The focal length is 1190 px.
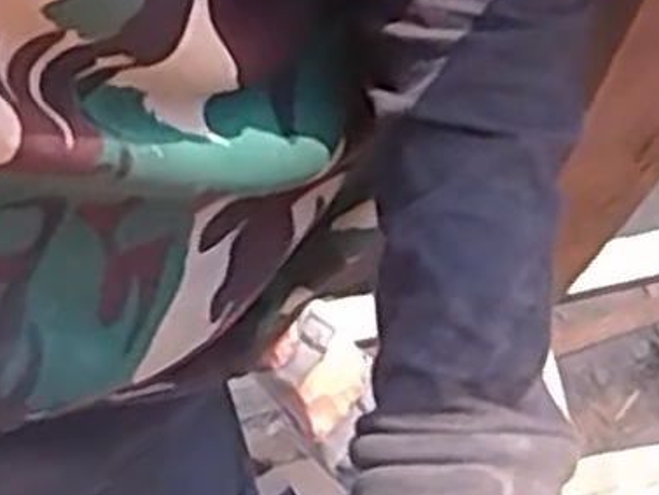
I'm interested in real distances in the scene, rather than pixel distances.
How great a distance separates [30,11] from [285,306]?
0.306 metres

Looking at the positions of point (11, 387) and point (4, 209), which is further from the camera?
point (11, 387)

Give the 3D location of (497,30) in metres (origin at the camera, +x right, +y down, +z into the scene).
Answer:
(0.052, -0.067, 0.363)

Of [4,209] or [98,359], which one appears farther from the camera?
[98,359]

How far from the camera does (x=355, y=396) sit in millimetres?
1296

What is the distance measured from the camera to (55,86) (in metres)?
0.304

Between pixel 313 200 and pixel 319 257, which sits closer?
pixel 313 200

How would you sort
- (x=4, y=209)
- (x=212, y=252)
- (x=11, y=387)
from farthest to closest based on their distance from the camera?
(x=212, y=252), (x=11, y=387), (x=4, y=209)

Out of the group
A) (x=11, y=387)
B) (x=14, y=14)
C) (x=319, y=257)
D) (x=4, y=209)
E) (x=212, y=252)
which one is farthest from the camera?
(x=319, y=257)

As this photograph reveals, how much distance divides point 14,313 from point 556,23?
0.192m

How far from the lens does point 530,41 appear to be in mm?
365

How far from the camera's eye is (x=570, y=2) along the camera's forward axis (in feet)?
1.219

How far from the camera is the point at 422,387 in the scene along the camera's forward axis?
36.5cm

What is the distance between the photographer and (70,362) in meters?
0.424

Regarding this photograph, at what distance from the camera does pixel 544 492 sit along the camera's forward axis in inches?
14.11

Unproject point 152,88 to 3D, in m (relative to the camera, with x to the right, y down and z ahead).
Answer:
(-0.050, -0.046, 0.347)

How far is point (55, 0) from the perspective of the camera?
0.849ft

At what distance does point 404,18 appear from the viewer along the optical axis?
38.0cm

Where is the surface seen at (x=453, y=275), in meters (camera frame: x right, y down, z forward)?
(0.038, 0.009, 0.365)

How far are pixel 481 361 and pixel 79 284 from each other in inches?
5.31

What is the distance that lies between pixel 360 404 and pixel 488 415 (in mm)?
949

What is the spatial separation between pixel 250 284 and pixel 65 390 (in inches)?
3.10

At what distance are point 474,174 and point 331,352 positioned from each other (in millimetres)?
941
